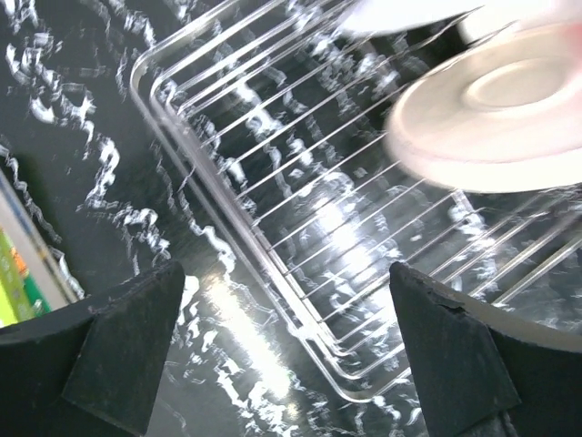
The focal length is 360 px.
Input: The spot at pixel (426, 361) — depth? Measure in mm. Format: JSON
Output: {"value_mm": 110}
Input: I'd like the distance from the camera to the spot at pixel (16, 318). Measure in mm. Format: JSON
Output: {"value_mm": 294}
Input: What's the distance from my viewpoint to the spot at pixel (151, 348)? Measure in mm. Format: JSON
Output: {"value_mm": 113}
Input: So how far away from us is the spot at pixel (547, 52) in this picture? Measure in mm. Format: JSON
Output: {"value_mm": 282}
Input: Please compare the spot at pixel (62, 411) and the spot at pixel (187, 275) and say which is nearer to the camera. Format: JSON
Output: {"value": "spot at pixel (62, 411)"}
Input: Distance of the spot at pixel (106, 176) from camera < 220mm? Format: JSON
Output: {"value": false}
